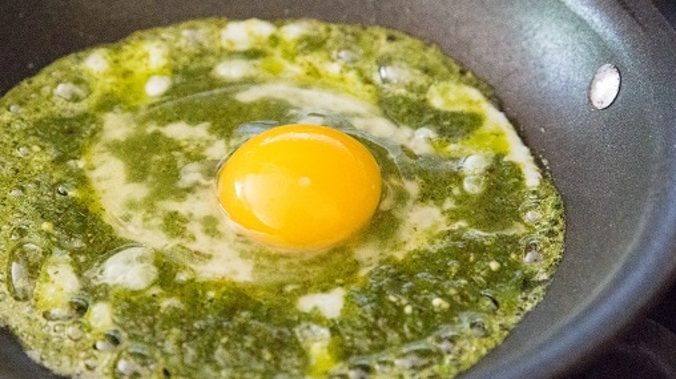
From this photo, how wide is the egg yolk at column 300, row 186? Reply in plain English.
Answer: Roughly 0.044 metres.
